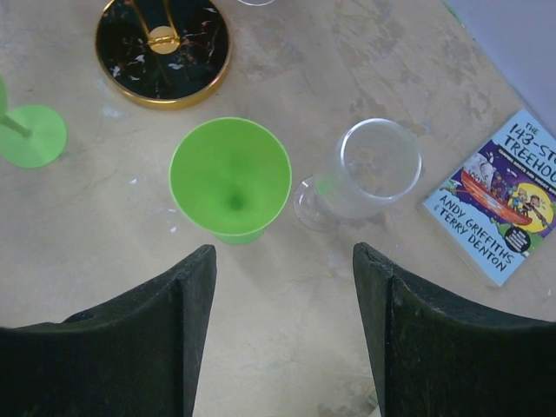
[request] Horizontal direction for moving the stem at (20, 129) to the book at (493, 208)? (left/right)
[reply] Right
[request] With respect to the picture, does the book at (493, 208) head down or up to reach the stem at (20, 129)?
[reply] Up
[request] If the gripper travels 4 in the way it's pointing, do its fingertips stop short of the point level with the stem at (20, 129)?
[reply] Yes
